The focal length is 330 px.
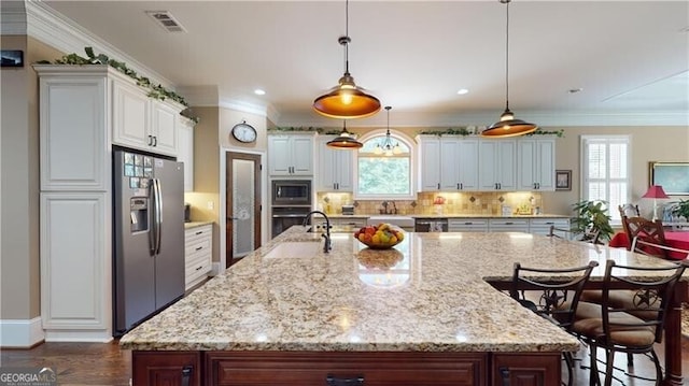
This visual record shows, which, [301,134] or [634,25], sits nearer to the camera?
[634,25]

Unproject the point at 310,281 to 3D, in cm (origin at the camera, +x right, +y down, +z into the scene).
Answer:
(-16, 41, 155)

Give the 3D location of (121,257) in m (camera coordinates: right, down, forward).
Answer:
(-1.99, 0.58, 2.94)

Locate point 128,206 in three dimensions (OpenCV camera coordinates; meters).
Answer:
(-1.96, 0.13, 3.00)

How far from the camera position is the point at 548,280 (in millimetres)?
1789

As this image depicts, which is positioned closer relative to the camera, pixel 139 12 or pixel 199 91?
pixel 139 12

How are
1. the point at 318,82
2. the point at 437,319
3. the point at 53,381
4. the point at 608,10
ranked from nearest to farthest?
the point at 437,319 → the point at 53,381 → the point at 608,10 → the point at 318,82

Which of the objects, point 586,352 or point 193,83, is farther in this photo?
point 193,83

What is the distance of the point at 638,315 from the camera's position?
2027mm

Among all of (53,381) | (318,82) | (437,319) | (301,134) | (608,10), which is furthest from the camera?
(301,134)

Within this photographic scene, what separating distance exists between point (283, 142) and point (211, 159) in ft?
4.26

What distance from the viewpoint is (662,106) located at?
5.91 meters

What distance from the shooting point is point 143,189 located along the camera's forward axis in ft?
10.5

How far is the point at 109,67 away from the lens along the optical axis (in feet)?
9.27

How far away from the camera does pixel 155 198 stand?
10.8 ft

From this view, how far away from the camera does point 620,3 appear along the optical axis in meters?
2.69

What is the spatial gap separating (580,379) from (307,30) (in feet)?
11.7

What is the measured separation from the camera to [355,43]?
3.36 meters

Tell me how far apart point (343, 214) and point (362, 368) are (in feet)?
16.7

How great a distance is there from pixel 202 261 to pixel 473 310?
433 cm

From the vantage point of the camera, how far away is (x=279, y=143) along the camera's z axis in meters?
5.77

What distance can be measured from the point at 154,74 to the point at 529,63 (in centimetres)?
471

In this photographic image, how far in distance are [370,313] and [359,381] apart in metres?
0.22
